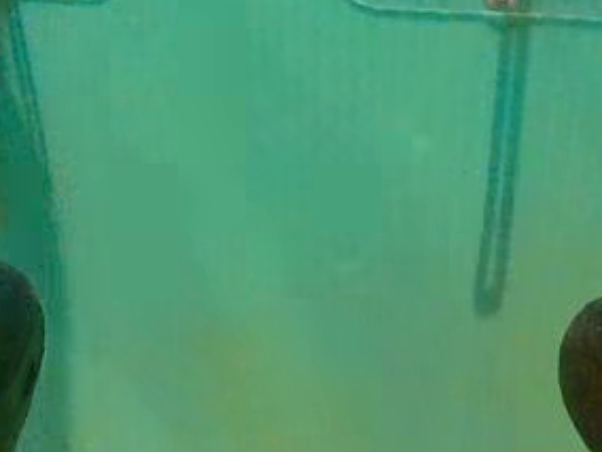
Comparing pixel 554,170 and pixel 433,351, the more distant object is pixel 433,351.
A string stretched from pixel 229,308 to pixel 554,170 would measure 7.2 cm.
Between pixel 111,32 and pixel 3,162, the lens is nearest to pixel 111,32.
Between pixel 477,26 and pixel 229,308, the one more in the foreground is pixel 477,26.
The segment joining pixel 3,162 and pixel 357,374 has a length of 8.8 cm.
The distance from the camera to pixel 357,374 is 16.1 cm.
